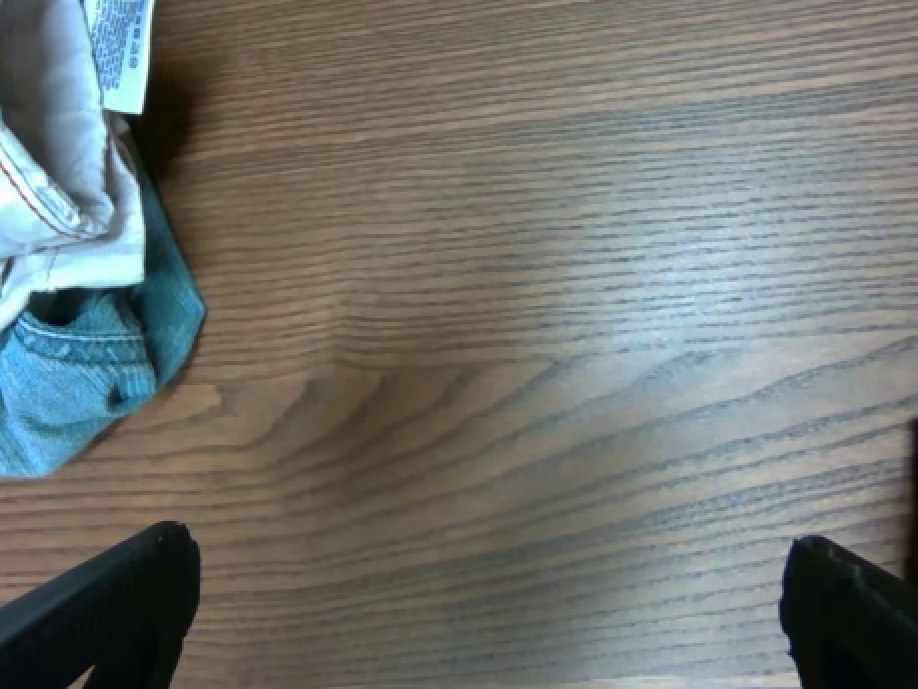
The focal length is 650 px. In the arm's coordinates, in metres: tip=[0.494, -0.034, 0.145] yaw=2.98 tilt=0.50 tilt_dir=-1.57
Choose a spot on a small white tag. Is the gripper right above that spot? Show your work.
Small white tag: pixel (117, 11)
Going straight down, the gripper lands at: (529, 435)
Gap right in the picture ~ -0.123 m
Gap up in the picture ~ 0.135 m
Picture right, in the arm's axes = (cos(yaw), sin(yaw)) = (cos(2.98), sin(2.98)) = (-0.987, 0.161)
Picture up, in the arm's axes = (-sin(yaw), cos(yaw)) = (-0.161, -0.987)
Move = gap right * picture right + gap up * picture up = -0.123 * (-0.987, 0.161) + 0.135 * (-0.161, -0.987) = (0.100, -0.153) m
Target = tip + move = (0.494, -0.034) + (0.100, -0.153) = (0.594, -0.187) m
Length of the move = sqrt(0.100**2 + (-0.153)**2) = 0.183 m
Lined up (within 0.02 m)? 0.183 >= 0.02, so no
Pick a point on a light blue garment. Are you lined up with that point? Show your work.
Light blue garment: pixel (99, 345)
Going straight down, the gripper lands at: (529, 435)
Gap right in the picture ~ -0.135 m
Gap up in the picture ~ 0.033 m
Picture right, in the arm's axes = (cos(yaw), sin(yaw)) = (cos(2.98), sin(2.98)) = (-0.987, 0.161)
Picture up, in the arm's axes = (-sin(yaw), cos(yaw)) = (-0.161, -0.987)
Move = gap right * picture right + gap up * picture up = -0.135 * (-0.987, 0.161) + 0.033 * (-0.161, -0.987) = (0.128, -0.054) m
Target = tip + move = (0.494, -0.034) + (0.128, -0.054) = (0.622, -0.088) m
Length of the move = sqrt(0.128**2 + (-0.054)**2) = 0.139 m
Lined up (within 0.02 m)? 0.139 >= 0.02, so no
